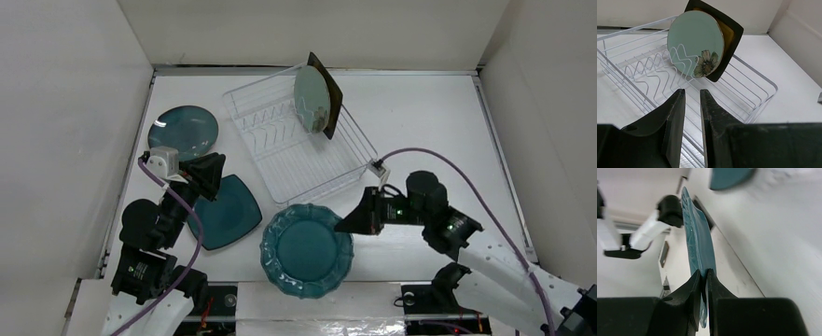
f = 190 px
Estimate the left/right move needed to align the gripper with the rectangular plate at column 731, row 33. Reply in plain English.
Close to 9.0 centimetres right.

Is the rack at column 652, row 74 sitting left or right of the fingertips? Reply in plain English.
Left.

How much more forward travel do the fingers need to be level with the green plate at column 694, row 42? Reply in plain English.
33.0 centimetres from the fingertips.

How far forward is the rack at column 652, row 74, measured from the fingertips along where the gripper points? Reply in plain English.
About 27.3 centimetres along the axis.

